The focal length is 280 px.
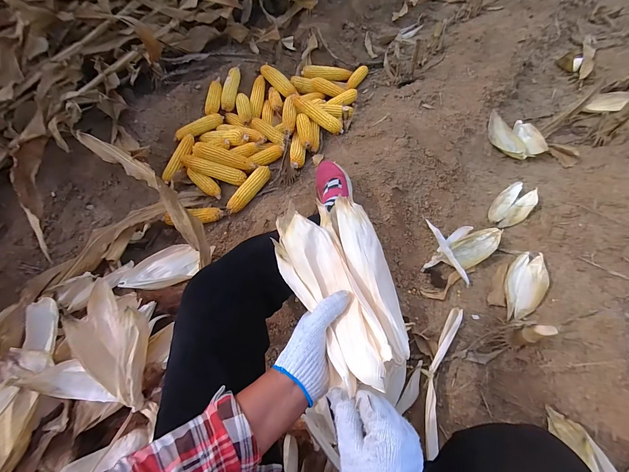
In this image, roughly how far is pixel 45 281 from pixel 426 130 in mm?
1248

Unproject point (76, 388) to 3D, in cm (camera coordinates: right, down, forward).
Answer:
(-46.7, 29.8, 55.2)

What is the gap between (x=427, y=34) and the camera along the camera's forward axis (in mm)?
1403

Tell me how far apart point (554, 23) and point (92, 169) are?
2.096 metres

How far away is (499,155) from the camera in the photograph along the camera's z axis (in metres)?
1.088

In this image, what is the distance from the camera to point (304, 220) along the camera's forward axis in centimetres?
41.1

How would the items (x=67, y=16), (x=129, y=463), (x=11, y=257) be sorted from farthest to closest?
(x=67, y=16), (x=11, y=257), (x=129, y=463)

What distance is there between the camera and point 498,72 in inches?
45.25

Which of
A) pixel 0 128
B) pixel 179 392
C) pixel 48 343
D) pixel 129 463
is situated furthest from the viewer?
pixel 0 128

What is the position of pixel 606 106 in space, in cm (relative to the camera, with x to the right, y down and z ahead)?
(119.9, -53.0, 115.6)

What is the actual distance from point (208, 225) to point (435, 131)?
2.804 feet

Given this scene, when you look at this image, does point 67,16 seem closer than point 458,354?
No

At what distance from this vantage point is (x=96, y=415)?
551 millimetres

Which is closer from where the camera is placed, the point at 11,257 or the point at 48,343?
the point at 48,343

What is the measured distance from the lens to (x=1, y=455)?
50.6 centimetres

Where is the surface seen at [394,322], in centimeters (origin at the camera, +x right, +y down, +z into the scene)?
(9.8, 10.7, 34.7)

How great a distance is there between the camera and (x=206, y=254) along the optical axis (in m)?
0.692

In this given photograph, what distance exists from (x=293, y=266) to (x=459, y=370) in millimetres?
559

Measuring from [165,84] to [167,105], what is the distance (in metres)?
0.167

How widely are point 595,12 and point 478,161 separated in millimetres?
1383

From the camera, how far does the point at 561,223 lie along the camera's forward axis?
34.13 inches

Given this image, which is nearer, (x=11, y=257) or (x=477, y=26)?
(x=11, y=257)

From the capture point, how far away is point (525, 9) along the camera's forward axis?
1.390 m
